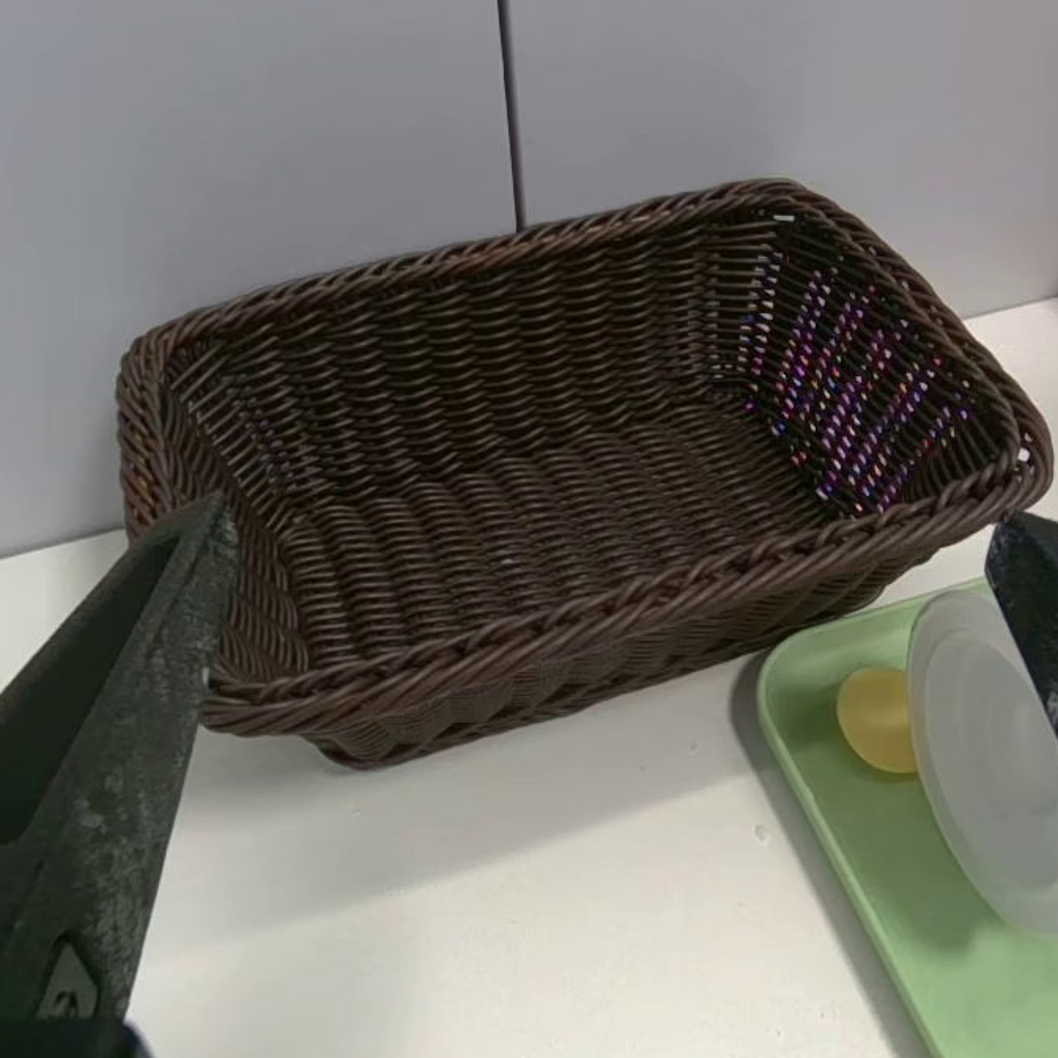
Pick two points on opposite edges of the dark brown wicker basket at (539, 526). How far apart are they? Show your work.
Actual span: about 19.1 cm
Opposite edges: (517, 231), (647, 685)
Span in the image = sqrt((647 - 517)^2 + (685 - 231)^2) = 472 px
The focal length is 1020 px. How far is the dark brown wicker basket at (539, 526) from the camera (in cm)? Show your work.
Distance = focal length * actual span / span in the image = 1020 * 19.1 / 472 = 41.3 cm
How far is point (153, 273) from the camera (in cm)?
39.0
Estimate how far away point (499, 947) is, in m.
0.335
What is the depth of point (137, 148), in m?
0.355
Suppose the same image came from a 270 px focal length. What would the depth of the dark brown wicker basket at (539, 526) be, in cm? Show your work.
Distance = focal length * actual span / span in the image = 270 * 19.1 / 472 = 10.9 cm
